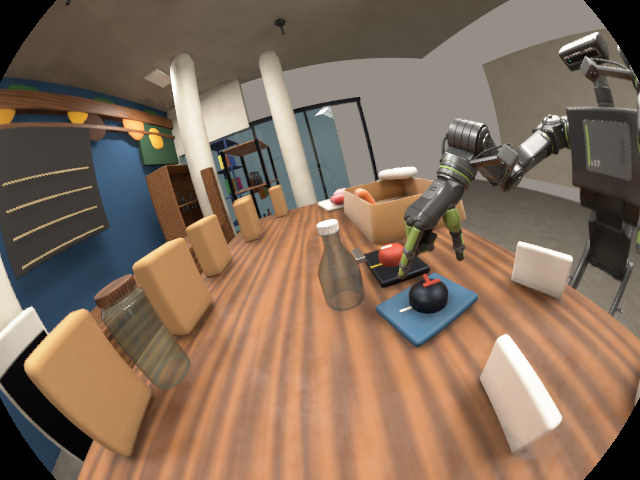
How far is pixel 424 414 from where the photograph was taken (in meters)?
0.18

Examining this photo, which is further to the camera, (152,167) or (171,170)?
(152,167)

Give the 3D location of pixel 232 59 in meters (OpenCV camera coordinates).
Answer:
(-1.452, -2.995, 2.465)

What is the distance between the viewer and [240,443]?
0.605 feet

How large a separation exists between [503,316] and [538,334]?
0.08 m

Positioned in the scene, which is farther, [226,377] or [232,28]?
[232,28]

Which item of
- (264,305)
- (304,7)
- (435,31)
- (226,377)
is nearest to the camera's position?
(226,377)

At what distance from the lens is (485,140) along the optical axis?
0.23m

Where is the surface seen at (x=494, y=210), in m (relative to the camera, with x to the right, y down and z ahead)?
(2.704, -0.457, 2.541)

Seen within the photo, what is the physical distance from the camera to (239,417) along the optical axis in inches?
8.96

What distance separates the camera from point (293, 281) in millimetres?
598

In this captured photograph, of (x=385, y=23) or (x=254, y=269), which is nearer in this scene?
(x=254, y=269)

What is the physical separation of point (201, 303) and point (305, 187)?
9.938 feet

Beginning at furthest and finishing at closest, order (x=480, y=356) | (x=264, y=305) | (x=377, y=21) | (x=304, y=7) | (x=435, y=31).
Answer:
(x=435, y=31) → (x=377, y=21) → (x=304, y=7) → (x=264, y=305) → (x=480, y=356)

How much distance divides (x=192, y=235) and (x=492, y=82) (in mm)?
7529

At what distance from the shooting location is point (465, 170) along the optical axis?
0.850ft

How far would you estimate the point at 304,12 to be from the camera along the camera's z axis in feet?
5.61

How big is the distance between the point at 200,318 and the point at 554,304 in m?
0.82

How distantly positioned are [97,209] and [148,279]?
2160 mm

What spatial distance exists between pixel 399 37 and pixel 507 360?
4.81 meters

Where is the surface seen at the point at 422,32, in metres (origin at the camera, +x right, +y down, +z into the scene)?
(1.891, -3.829, 2.298)

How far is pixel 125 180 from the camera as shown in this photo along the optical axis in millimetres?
2135

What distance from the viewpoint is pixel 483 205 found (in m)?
2.85
